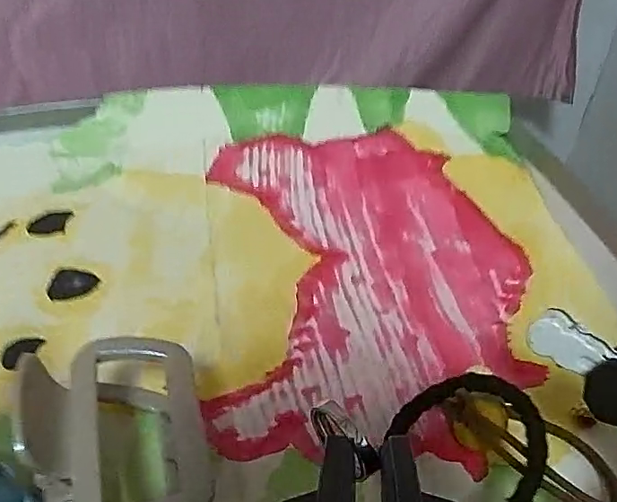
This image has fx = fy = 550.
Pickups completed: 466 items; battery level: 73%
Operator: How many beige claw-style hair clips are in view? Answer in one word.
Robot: One
Operator: Any idea how far the single painted sheet at pixel (375, 245) is from pixel (261, 215)? A rough figure will do. Use a full sentence.
Robot: In the real scene, the single painted sheet at pixel (375, 245) and pixel (261, 215) are separated by 56 mm, point to point.
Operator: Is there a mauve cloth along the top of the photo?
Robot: Yes, a mauve cloth runs along the top of the photo.
Operator: Distance between pixel (354, 53) and pixel (230, 150) please
A rough figure will do. Use a full sentence.
Robot: The distance from pixel (354, 53) to pixel (230, 150) is 718 mm.
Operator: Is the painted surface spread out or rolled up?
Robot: The painted surface is spread out.
Operator: Is pixel (354, 53) nearer to the camera than the single painted sheet at pixel (375, 245), or the other way round? Use a full sentence.
Robot: Looking at the single painted sheet at pixel (375, 245) and pixel (354, 53), what sits nearer the lens is the single painted sheet at pixel (375, 245).
Operator: Is pixel (230, 150) nearer to the camera than pixel (585, 107), or the other way round? Use a full sentence.
Robot: In the comparison between pixel (585, 107) and pixel (230, 150), the closer to the camera is pixel (230, 150).
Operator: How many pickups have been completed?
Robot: 466 items
